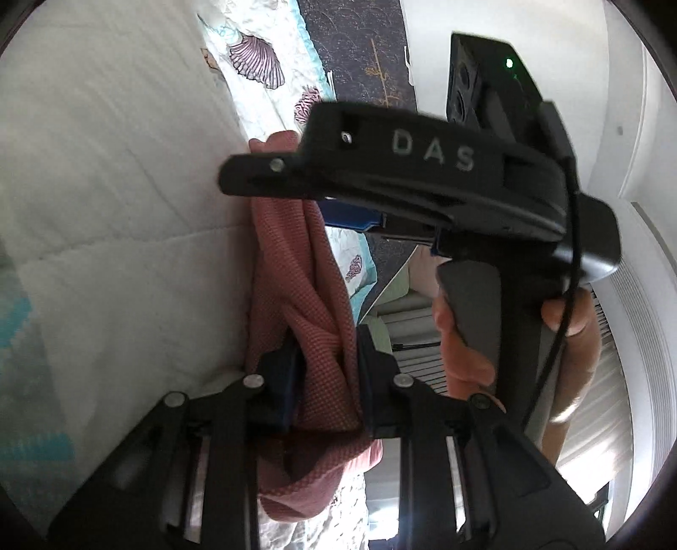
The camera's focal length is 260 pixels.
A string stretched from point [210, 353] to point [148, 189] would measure 0.077 meters.
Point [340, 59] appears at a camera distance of 0.476 meters.
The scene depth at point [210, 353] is 0.103 meters.
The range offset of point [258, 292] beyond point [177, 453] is 0.078 meters.
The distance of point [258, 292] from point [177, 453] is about 0.087 meters.
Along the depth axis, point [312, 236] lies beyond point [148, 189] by 0.038 meters.
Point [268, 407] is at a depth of 0.072 meters.
